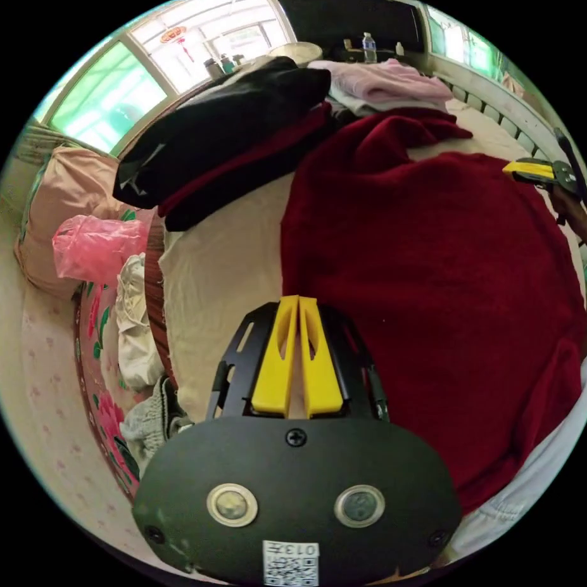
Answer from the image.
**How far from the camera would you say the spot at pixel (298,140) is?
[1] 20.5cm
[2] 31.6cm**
1

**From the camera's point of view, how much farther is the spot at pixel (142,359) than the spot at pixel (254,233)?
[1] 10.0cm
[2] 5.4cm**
1

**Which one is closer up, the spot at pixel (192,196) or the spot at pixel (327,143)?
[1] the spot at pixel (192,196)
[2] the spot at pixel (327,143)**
2

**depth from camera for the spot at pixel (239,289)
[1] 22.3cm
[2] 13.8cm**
1

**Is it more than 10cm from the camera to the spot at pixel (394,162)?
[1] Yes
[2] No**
1

